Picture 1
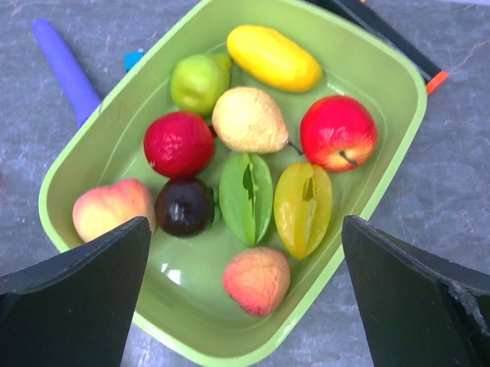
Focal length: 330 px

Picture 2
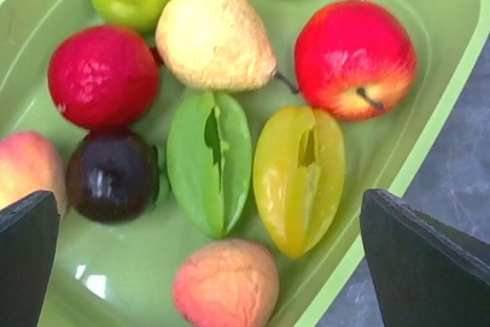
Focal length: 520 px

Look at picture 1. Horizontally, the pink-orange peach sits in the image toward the left.
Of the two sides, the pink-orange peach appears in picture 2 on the left.
